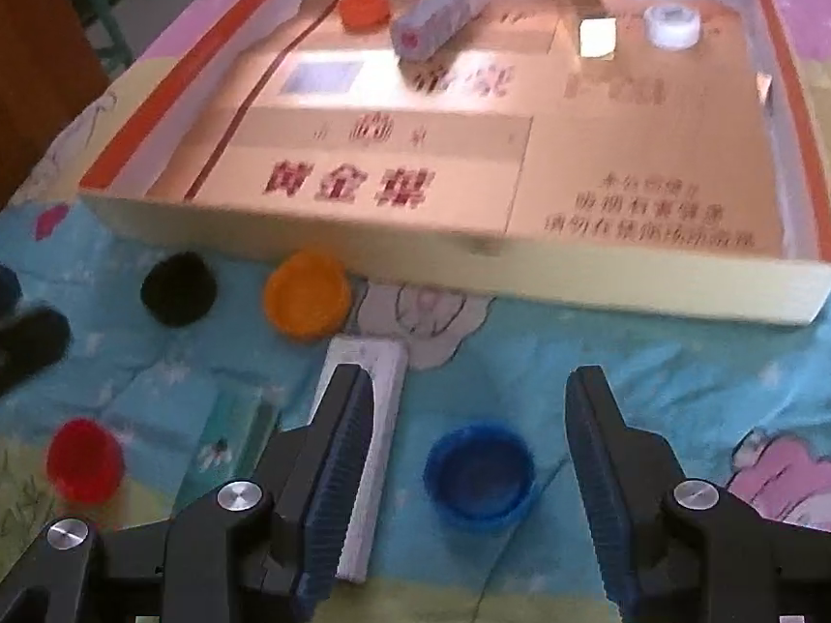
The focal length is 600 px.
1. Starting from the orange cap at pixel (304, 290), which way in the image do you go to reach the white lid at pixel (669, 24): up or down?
up
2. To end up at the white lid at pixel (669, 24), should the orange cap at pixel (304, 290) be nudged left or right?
right
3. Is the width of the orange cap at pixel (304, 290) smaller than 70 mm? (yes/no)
Yes.
